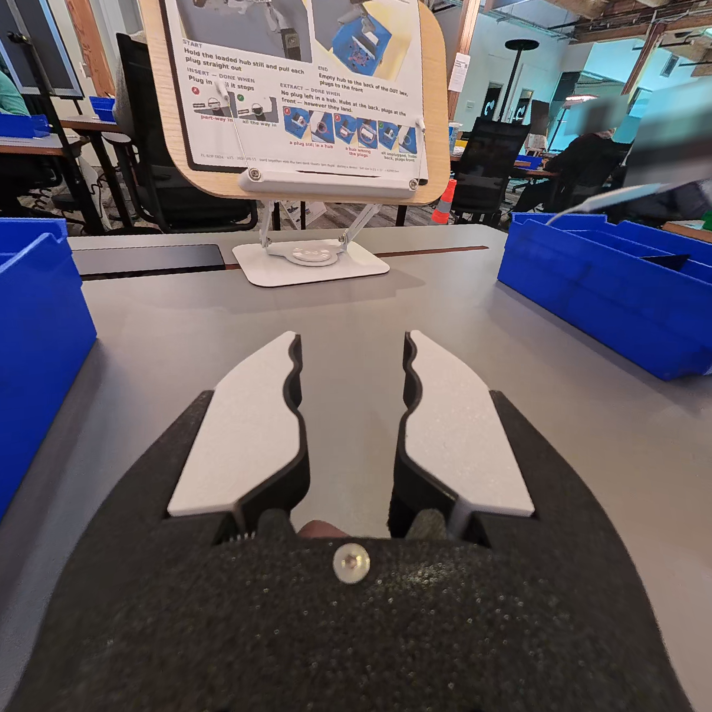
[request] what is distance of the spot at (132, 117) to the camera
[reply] 1128mm
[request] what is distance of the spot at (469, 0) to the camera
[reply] 4241mm
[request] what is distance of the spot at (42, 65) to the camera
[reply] 1142mm
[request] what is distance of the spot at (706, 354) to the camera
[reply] 279mm
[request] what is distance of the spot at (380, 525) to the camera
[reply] 176mm
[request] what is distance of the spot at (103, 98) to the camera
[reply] 1684mm
